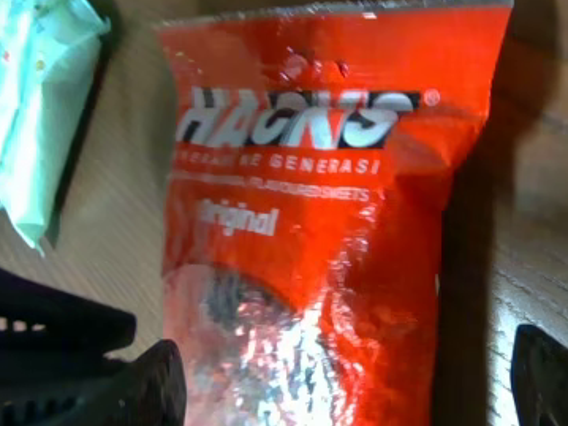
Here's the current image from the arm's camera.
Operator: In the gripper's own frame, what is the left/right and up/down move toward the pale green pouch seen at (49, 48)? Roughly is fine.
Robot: left by 12 cm / up by 4 cm
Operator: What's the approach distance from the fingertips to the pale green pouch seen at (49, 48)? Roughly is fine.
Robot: about 15 cm
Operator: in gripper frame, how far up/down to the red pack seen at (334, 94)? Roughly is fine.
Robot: up by 4 cm
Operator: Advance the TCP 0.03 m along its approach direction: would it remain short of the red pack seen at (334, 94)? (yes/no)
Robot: yes
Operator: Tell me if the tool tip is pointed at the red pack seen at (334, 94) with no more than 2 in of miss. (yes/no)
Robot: yes
